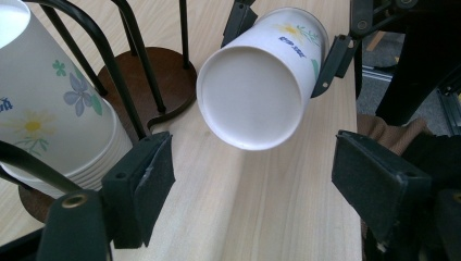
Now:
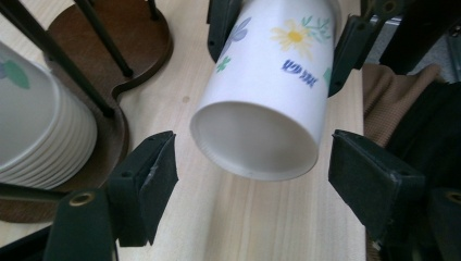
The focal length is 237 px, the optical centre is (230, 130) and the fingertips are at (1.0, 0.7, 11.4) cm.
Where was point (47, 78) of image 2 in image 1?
[110, 109]
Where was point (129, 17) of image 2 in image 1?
[166, 65]
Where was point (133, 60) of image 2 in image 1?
[166, 99]
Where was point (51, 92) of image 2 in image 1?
[112, 120]
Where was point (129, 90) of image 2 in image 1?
[160, 123]
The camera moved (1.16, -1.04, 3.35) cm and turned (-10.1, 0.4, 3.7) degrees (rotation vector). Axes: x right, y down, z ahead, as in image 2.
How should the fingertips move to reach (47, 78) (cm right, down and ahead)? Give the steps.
In image 1: (110, 109)
Lens distortion: small
With the camera's turn undone = (110, 109) rotated by (10.1, -0.4, -3.7) degrees = (102, 74)
Shift in x = 102 - 47 = 55 px
Pixels from centre = 102 - 230 = -128 px
Depth = (focal length × move right - pixels from centre × move ahead) / shift = (237 × 1.16 - (-128) × 3.35) / 55 = (274.92 - (-428.8)) / 55 = 703.72 / 55 = 12.8 cm
Right of the camera = (x - centre x) × depth / focal length = (47 - 230) × 12.8 / 237 = -9.9 cm
Down from the camera = (y - centre y) × depth / focal length = (78 - 130) × 12.8 / 237 = -2.8 cm
From the fingertips = (right, down, depth) - fingertips = (-9.9, -2.8, 12.8) - (1.0, 0.7, 11.4) = (-10.9, -3.5, 1.4) cm
Would closing now pinch that exact spot? no
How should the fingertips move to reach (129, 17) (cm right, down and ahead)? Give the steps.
In image 1: (166, 65)
Lens distortion: small
With the camera's turn undone = (166, 65) rotated by (10.1, -0.4, -3.7) degrees = (154, 22)
Shift in x = 154 - 129 = 25 px
Pixels from centre = 154 - 230 = -76 px
Depth = (focal length × move right - pixels from centre × move ahead) / shift = (237 × 1.16 - (-76) × 3.35) / 25 = (274.92 - (-254.6)) / 25 = 529.52 / 25 = 21.2 cm
Right of the camera = (x - centre x) × depth / focal length = (129 - 230) × 21.2 / 237 = -9.0 cm
Down from the camera = (y - centre y) × depth / focal length = (17 - 130) × 21.2 / 237 = -10.1 cm
From the fingertips = (right, down, depth) - fingertips = (-9.0, -10.1, 21.2) - (1.0, 0.7, 11.4) = (-10.0, -10.8, 9.8) cm
Would closing now pinch that exact spot? no
